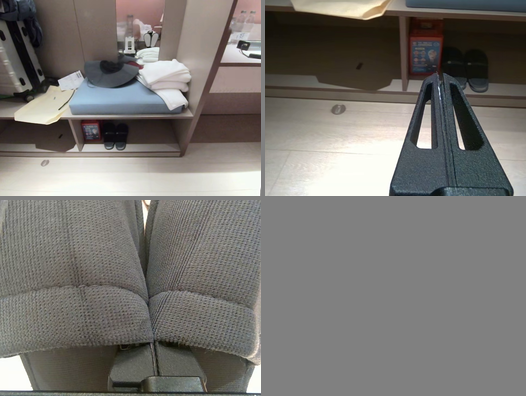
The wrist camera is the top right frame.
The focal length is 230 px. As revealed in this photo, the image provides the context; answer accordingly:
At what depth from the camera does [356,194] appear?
74.5 centimetres

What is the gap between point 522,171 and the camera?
0.75 metres

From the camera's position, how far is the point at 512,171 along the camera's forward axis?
75.3cm

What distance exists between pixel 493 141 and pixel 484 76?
0.28m

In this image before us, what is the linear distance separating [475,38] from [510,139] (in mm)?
591

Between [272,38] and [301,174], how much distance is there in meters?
0.79

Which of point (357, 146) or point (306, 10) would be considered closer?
point (306, 10)

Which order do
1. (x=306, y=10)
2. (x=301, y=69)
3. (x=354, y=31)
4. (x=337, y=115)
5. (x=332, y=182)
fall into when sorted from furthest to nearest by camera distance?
(x=354, y=31)
(x=301, y=69)
(x=337, y=115)
(x=332, y=182)
(x=306, y=10)

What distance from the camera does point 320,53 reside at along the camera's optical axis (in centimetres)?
114.2

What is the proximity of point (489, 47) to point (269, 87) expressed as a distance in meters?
1.04

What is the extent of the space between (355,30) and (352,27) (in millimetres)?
38

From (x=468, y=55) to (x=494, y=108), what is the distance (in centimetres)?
27.8

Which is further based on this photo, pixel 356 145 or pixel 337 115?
pixel 337 115

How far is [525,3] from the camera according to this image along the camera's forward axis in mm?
644

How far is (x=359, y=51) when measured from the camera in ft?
3.75

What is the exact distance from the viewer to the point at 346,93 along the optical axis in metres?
0.98

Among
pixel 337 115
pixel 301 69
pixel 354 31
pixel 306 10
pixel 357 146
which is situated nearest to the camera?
pixel 306 10

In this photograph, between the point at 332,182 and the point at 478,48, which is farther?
the point at 478,48

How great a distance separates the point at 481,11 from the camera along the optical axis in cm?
67.4

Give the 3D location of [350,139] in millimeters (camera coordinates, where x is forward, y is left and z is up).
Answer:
(885, 166, -157)

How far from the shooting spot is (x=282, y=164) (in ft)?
2.74

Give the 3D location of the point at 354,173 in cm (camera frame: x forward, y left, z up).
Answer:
(79.4, 13.6, -25.6)

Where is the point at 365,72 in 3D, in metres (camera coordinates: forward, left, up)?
(1.035, 0.130, 0.119)
